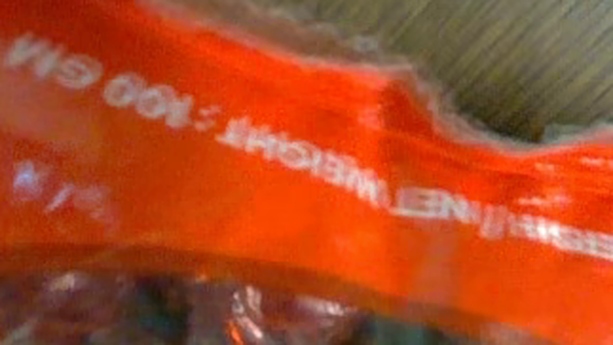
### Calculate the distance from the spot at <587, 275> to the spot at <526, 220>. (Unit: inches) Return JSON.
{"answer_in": 0.5}

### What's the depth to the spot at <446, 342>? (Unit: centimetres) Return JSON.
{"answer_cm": 8.3}

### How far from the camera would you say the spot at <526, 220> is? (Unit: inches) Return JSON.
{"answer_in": 3.2}

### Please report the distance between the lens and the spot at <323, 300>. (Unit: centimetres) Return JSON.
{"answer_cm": 8.1}

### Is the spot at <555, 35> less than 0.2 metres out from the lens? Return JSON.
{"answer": true}

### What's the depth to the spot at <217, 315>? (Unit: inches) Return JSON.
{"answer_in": 3.2}

